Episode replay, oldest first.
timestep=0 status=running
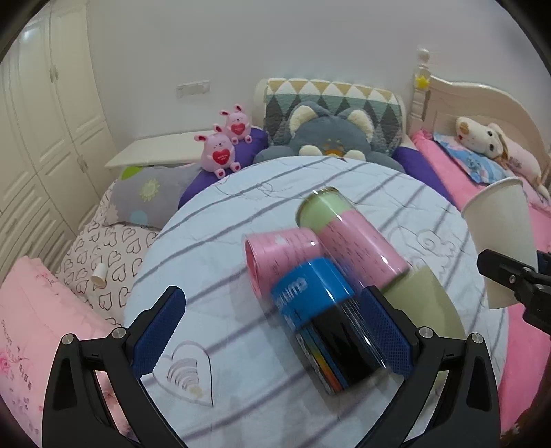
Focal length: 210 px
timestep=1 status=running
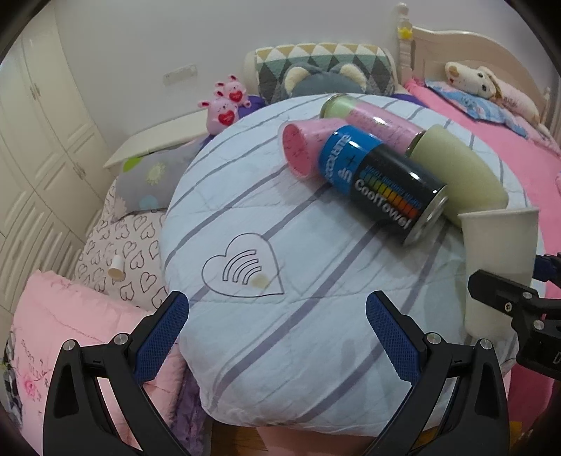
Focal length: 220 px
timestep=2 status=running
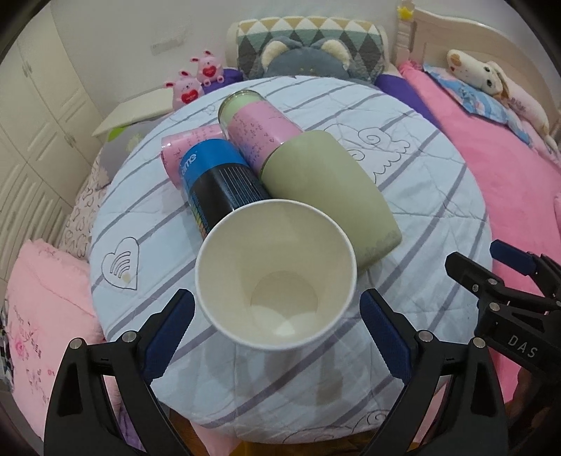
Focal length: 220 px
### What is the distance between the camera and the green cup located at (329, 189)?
Close to 135 millimetres.

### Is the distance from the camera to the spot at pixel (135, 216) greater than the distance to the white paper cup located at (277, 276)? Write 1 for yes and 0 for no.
1

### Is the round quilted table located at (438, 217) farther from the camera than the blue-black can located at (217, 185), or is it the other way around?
The round quilted table.

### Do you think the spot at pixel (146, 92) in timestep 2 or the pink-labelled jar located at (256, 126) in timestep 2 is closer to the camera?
The pink-labelled jar located at (256, 126) in timestep 2 is closer.

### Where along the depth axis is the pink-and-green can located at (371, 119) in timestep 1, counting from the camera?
Looks like 195 millimetres.

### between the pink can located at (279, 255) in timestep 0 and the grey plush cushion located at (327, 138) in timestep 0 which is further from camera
It's the grey plush cushion.

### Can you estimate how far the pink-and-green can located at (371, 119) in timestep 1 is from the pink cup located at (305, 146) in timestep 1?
About 89 millimetres apart.

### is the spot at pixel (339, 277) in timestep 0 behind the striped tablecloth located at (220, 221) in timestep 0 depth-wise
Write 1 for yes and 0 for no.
0

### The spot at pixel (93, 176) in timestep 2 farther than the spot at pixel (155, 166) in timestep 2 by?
It's 717 millimetres farther away.

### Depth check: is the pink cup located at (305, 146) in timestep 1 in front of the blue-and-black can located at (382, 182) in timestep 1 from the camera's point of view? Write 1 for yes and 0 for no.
0

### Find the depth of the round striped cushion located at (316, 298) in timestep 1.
149 millimetres.

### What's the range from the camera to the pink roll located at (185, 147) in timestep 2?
Close to 189 millimetres.

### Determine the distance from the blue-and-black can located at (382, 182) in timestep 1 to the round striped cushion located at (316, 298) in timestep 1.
Estimated: 99 millimetres.

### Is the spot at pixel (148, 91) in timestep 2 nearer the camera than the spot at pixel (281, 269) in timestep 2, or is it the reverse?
Looks like the spot at pixel (281, 269) in timestep 2.

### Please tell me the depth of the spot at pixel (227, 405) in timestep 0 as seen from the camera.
Looks like 133 millimetres.

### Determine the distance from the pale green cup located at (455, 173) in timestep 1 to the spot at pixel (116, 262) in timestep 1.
1029 millimetres or so.

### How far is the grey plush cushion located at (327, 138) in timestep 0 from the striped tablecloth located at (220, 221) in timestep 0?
Looks like 652 millimetres.

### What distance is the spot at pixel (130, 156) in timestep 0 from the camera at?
The depth is 1113 millimetres.

